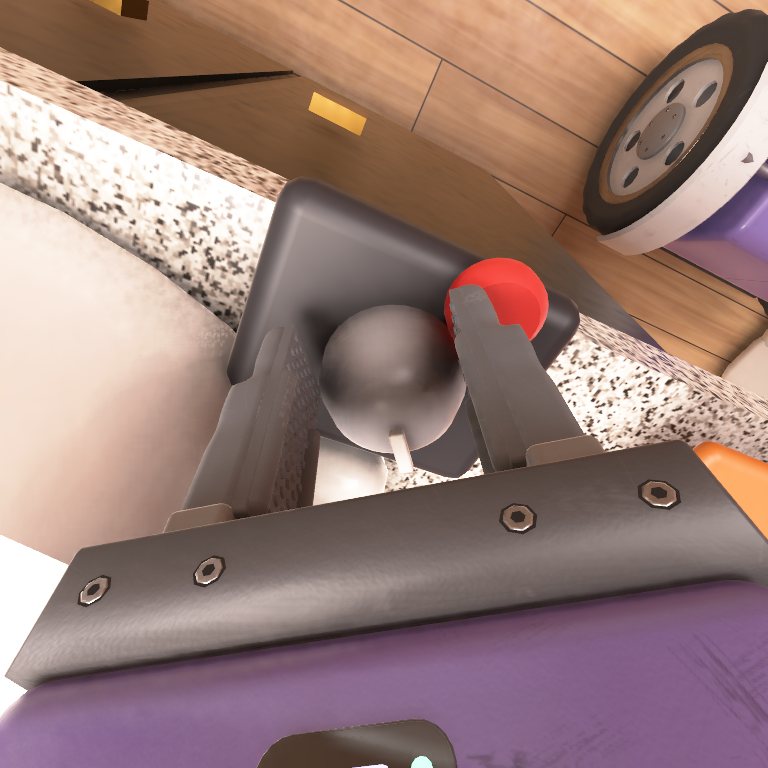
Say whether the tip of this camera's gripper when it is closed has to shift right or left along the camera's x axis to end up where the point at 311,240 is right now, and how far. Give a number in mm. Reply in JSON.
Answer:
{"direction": "left", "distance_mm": 22}

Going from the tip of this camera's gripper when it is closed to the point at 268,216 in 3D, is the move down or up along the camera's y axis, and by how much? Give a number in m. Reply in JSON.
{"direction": "up", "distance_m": 0.052}

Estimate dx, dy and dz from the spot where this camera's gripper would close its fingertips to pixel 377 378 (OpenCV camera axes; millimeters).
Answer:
(-1, 12, -9)

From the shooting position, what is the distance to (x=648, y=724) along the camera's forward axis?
0.040m

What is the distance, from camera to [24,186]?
0.173m

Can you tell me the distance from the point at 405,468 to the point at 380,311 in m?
0.055

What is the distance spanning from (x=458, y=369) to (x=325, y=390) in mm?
47

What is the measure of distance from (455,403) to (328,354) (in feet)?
0.154

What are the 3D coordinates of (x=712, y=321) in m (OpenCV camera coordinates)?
(0.804, -0.153, 1.120)

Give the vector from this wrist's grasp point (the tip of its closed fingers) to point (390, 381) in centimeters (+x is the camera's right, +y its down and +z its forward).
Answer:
(0.3, 1.3, -0.9)

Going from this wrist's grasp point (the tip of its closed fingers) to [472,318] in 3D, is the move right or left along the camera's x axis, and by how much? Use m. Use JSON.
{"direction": "right", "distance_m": 0.025}

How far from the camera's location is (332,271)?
155 millimetres

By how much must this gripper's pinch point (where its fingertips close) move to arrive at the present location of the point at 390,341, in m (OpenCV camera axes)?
(0.003, 0.000, -0.005)

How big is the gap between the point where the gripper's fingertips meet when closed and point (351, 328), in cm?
1.2

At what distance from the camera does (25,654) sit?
60mm

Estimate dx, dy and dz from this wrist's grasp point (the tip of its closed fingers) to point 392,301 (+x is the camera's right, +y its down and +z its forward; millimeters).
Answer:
(4, -16, 9)

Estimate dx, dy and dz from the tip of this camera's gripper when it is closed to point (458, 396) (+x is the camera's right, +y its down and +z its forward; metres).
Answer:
(0.027, 0.018, 0.004)

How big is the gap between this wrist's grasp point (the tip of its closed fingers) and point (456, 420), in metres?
0.058

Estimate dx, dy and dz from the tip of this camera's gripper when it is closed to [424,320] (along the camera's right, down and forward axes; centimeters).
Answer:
(1.5, -0.8, 0.4)

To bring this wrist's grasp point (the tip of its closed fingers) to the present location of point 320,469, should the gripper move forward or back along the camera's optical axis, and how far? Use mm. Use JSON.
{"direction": "forward", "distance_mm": 48}
